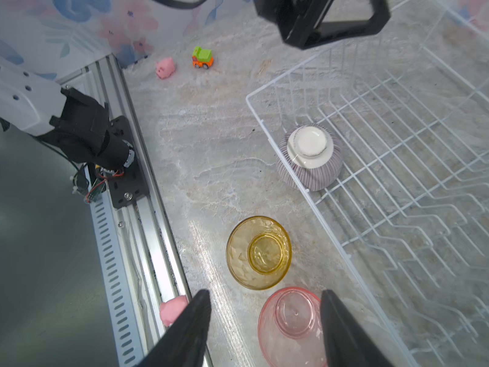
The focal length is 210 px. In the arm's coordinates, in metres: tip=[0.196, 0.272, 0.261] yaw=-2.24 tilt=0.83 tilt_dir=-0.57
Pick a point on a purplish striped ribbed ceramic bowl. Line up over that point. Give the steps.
Purplish striped ribbed ceramic bowl: at (310, 147)
Where the gripper would land: (279, 275)
Offset right in the picture ≈ 0.053 m
Offset up in the picture ≈ 0.165 m
Picture right, in the arm's axes = (cos(yaw), sin(yaw)) = (cos(-2.24), sin(-2.24)) = (-0.620, -0.784)
Picture up, in the arm's axes = (-sin(yaw), cos(yaw)) = (0.784, -0.620)
Move = offset right × picture right + offset up × picture up = 0.053 × (-0.620, -0.784) + 0.165 × (0.784, -0.620) = (0.097, -0.144) m
New position = tip + move = (0.196, 0.272) + (0.097, -0.144) = (0.293, 0.128) m
Length of the move = √(0.097² + (-0.144)²) = 0.174 m
Lined up to begin with (within 0.02 m)? 0.174 ≥ 0.02, so no
